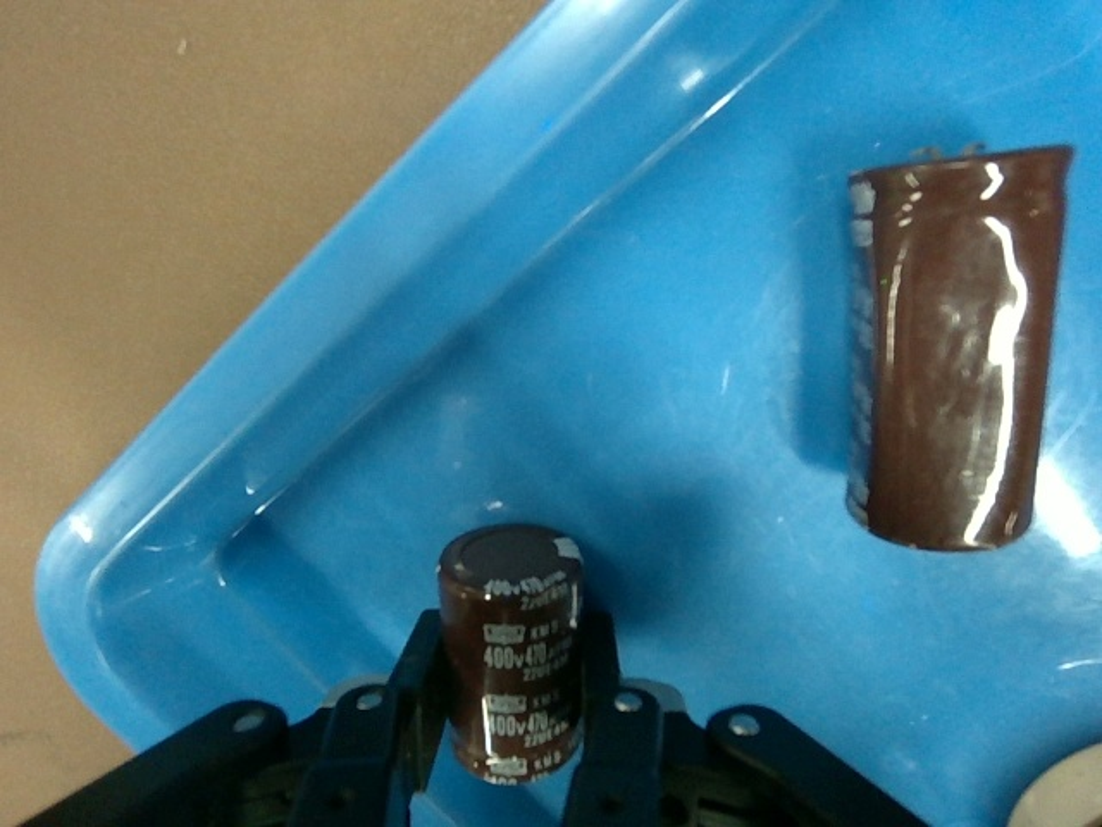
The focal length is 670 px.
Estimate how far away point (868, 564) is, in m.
0.14
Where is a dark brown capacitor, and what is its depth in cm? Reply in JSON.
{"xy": [510, 578], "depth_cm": 12.9}
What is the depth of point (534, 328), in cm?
13.6
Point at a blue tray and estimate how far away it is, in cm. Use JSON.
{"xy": [572, 326], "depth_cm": 13.4}
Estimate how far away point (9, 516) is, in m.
0.18
